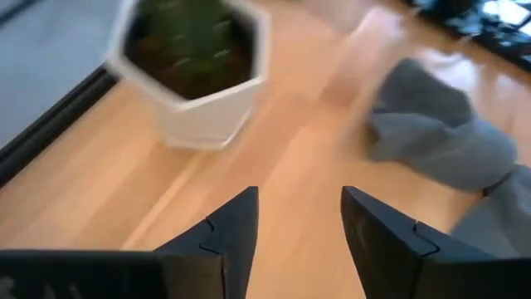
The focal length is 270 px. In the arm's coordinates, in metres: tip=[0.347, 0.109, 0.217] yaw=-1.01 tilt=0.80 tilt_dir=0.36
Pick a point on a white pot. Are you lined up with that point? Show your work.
White pot: pixel (195, 79)
Going straight down, the gripper lands at: (238, 247)
Error right in the image ~ -0.056 m
Error up in the image ~ 0.126 m
Image right, in the arm's axes = (cos(yaw), sin(yaw)) = (cos(-1.01), sin(-1.01)) = (0.532, -0.847)
Image up, in the arm's axes = (-sin(yaw), cos(yaw)) = (0.847, 0.532)
Move = error right * image right + error up * image up = -0.056 * (0.532, -0.847) + 0.126 * (0.847, 0.532) = (0.077, 0.114) m
New position = tip + move = (0.347, 0.109) + (0.077, 0.114) = (0.424, 0.223) m
Distance to move = sqrt(0.077**2 + 0.114**2) = 0.138 m
Lined up (within 0.02 m)? 0.138 >= 0.02, so no
